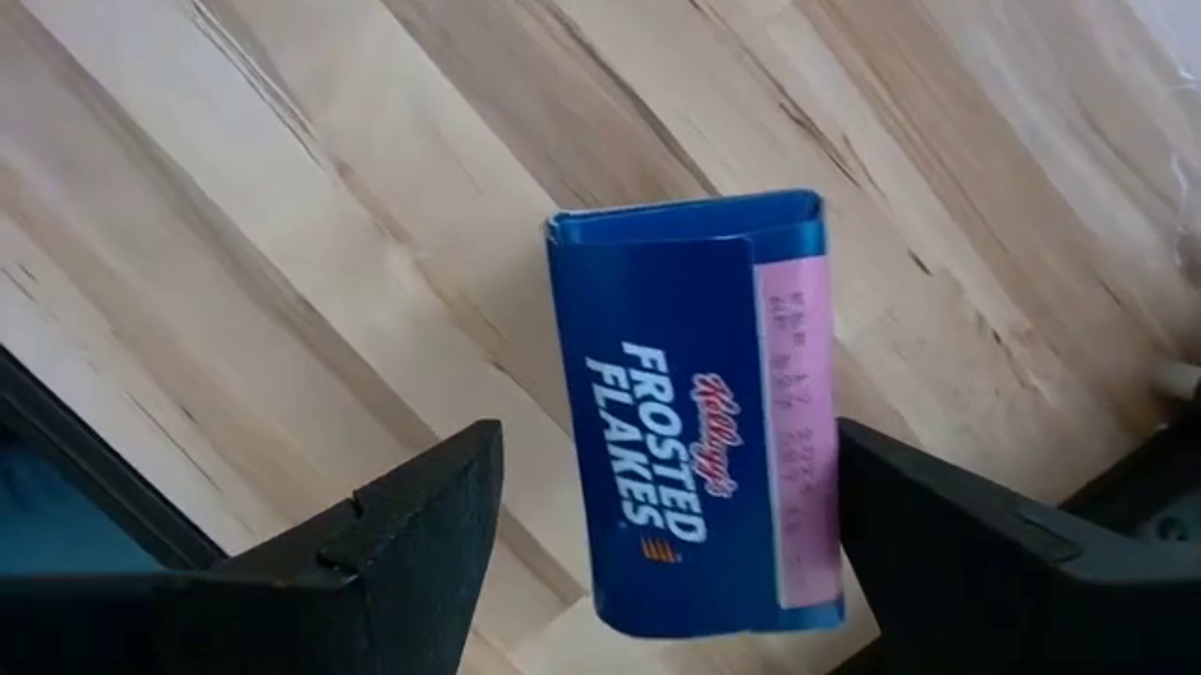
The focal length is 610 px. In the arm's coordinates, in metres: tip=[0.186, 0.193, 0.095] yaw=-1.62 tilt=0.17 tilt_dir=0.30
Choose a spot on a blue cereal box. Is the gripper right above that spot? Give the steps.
Blue cereal box: pixel (685, 450)
Spot straight below the gripper: (672, 441)
Offset right in the picture ≈ 0.001 m
Offset up in the picture ≈ 0.005 m
Picture right, in the arm's axes = (cos(yaw), sin(yaw)) = (cos(-1.62), sin(-1.62)) = (-0.049, -0.999)
Picture up, in the arm's axes = (-sin(yaw), cos(yaw)) = (0.999, -0.049)
Move = offset right * picture right + offset up * picture up = 0.001 * (-0.049, -0.999) + 0.005 * (0.999, -0.049) = (0.005, -0.001) m
Target = tip + move = (0.186, 0.193) + (0.005, -0.001) = (0.191, 0.192) m
Length of the move = sqrt(0.005^2 + (-0.001)^2) = 0.005 m
Lined up (within 0.02 m)? 0.005 < 0.02, so yes
